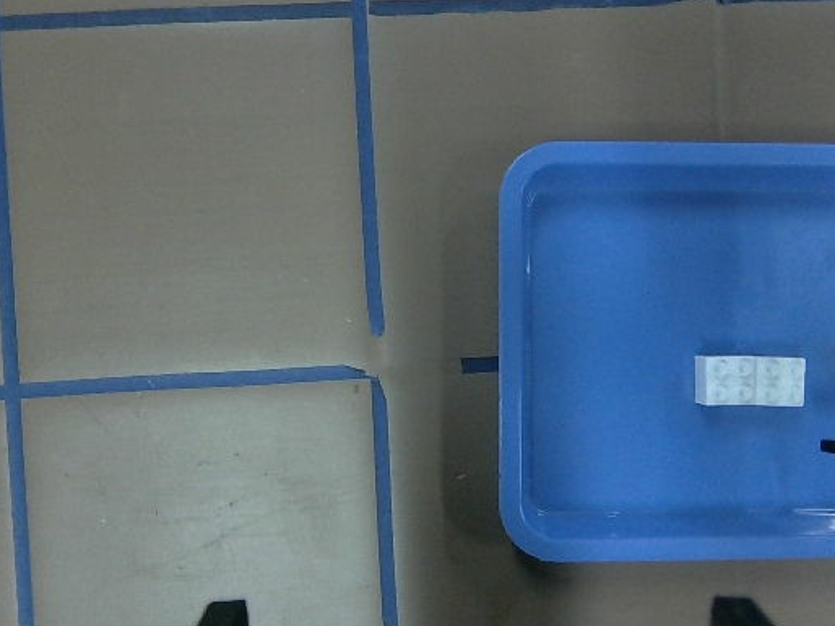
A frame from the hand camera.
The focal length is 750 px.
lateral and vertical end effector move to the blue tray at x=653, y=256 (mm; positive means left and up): [-139, 72]
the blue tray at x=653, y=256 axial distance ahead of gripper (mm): 359
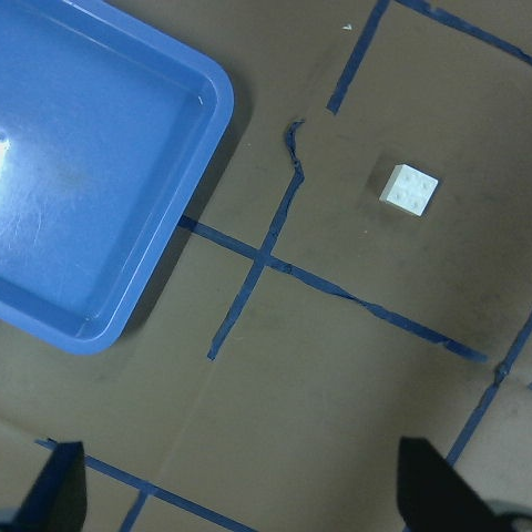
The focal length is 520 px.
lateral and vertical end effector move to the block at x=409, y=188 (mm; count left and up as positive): [-157, 91]
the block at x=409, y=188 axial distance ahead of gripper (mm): 270
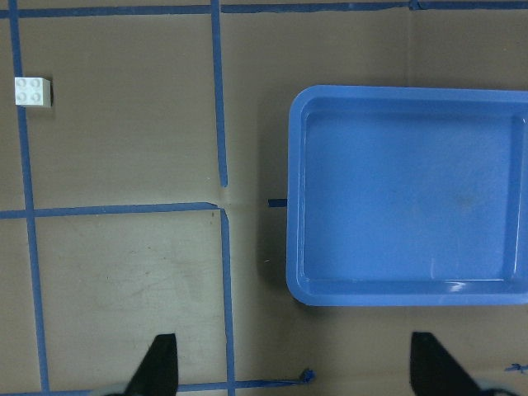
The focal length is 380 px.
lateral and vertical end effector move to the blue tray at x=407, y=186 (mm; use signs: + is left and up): [-168, 37]
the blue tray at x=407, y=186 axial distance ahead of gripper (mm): 341
